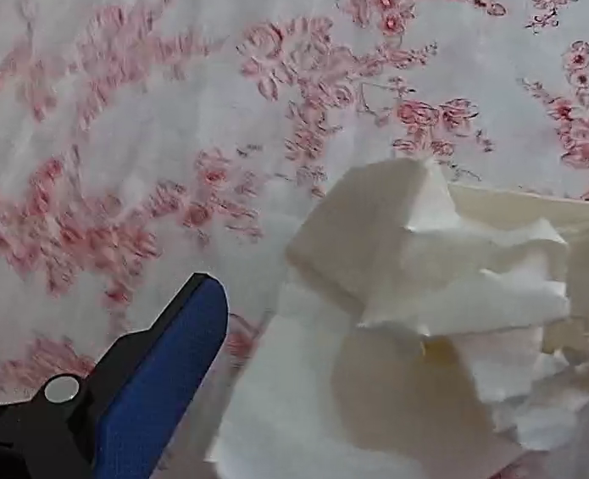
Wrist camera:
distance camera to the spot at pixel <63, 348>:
0.14 metres.
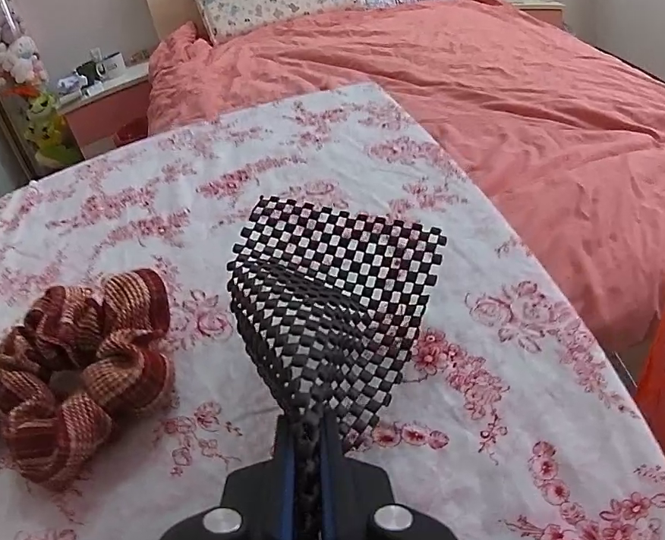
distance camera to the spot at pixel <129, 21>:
1.78 metres.
